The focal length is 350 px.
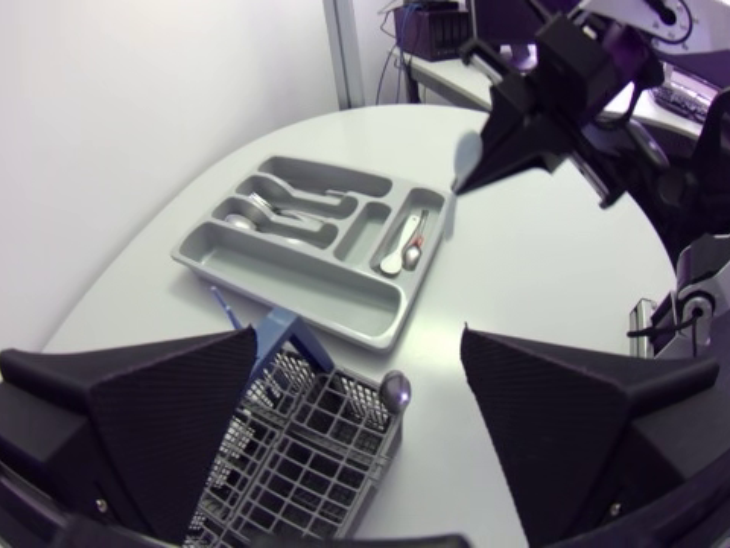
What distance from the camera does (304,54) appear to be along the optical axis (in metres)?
0.922

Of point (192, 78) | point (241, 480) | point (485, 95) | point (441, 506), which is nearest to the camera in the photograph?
point (241, 480)

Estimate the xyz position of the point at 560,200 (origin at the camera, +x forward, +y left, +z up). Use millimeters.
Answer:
(538, -352, 126)

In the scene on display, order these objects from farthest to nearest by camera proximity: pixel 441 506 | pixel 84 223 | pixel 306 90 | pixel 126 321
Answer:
pixel 306 90, pixel 84 223, pixel 126 321, pixel 441 506

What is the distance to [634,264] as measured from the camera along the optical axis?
1.405 feet

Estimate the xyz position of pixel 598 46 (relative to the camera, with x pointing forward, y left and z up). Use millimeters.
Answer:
(128, -133, 124)

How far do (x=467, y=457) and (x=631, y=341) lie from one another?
0.872ft

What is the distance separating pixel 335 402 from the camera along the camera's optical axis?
0.254m

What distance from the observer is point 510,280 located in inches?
17.52

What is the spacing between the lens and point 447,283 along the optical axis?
45.3 cm

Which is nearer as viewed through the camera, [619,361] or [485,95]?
[619,361]

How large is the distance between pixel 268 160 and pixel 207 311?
0.306 metres

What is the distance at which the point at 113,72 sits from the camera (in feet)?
1.428

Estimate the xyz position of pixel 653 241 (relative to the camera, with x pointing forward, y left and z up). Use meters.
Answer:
(0.451, -0.511, 0.045)

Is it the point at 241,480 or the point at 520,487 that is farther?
the point at 241,480

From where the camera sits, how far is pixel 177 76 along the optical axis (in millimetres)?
577

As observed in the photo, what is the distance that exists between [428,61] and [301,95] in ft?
1.629

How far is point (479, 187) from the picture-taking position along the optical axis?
227 millimetres

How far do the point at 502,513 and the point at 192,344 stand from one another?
341mm

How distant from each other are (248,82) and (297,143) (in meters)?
0.252

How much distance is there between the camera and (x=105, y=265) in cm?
56.6

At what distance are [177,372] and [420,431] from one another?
0.320 meters

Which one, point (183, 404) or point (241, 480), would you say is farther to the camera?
point (241, 480)
